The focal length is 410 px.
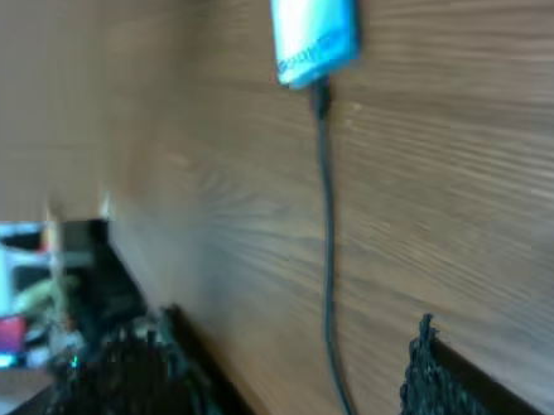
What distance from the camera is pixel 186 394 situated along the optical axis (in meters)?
0.403

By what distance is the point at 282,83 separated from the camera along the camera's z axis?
0.295 m

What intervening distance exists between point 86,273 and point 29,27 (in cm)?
279.9

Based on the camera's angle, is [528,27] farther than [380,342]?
No

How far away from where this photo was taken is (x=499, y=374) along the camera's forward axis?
17.6 centimetres

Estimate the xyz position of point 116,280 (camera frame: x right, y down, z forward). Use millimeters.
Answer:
(-1269, 580, 3273)

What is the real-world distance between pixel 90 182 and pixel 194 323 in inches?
19.49

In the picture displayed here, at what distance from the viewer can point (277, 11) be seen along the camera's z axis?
27.8 cm

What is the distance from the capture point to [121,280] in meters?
3.292

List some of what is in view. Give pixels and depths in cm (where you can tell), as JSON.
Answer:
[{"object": "cable", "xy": [327, 269]}, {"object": "phone", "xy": [313, 28], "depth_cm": 24.6}]

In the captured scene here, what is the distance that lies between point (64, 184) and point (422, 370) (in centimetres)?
85.6

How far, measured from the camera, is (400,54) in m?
0.206

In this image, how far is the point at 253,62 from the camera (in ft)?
1.076

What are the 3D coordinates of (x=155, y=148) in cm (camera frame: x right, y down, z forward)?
(-16.3, -8.0, 55.7)

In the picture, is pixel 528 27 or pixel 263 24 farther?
pixel 263 24

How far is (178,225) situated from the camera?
0.501 meters

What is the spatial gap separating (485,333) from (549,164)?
78 millimetres

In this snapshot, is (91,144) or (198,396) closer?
(198,396)
